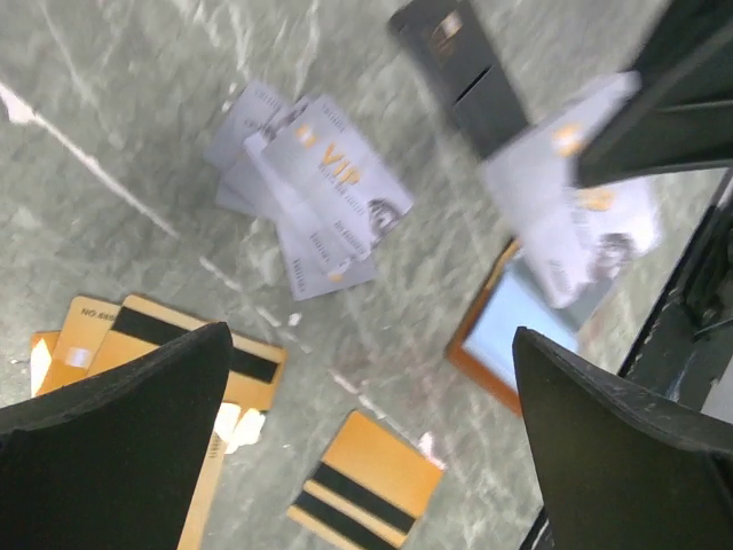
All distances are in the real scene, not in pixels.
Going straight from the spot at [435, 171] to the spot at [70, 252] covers 21.4 cm.
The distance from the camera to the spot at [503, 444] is 35.9 cm.
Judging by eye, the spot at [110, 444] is 8.9 cm from the camera.
